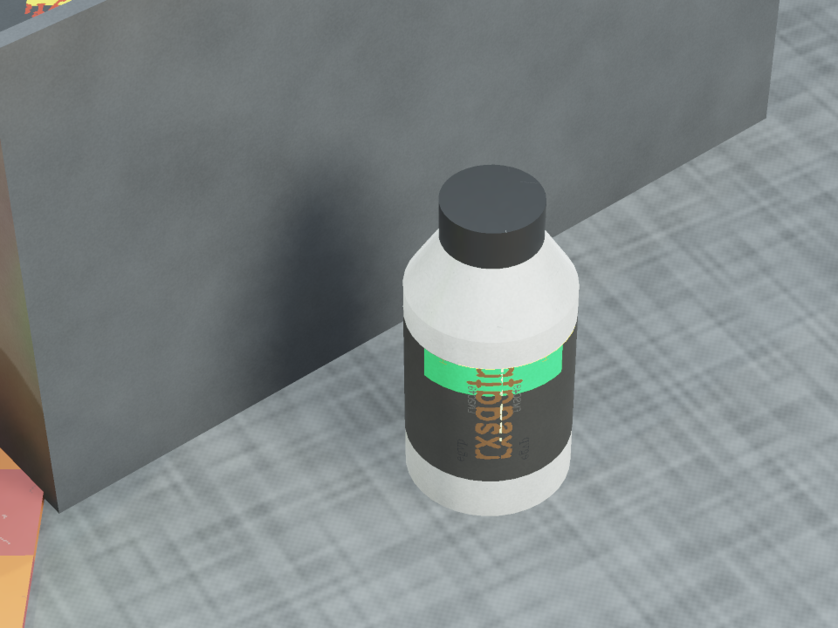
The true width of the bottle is 5.0 cm.
